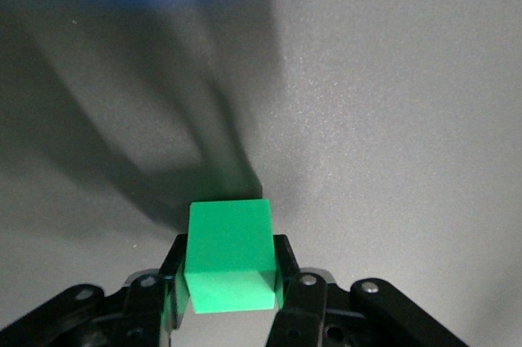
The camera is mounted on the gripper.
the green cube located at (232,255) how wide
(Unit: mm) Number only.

34

